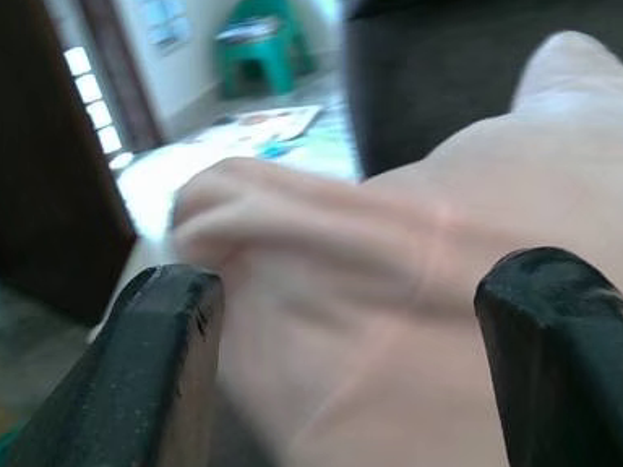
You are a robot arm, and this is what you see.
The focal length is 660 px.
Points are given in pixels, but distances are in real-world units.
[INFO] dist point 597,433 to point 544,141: 0.27 metres
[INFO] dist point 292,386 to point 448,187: 0.11 metres
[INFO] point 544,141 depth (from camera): 0.31 metres
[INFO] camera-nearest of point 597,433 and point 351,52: Point 597,433
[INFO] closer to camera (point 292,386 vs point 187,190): Point 292,386
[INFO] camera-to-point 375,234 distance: 0.24 metres
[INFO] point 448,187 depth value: 0.28 metres
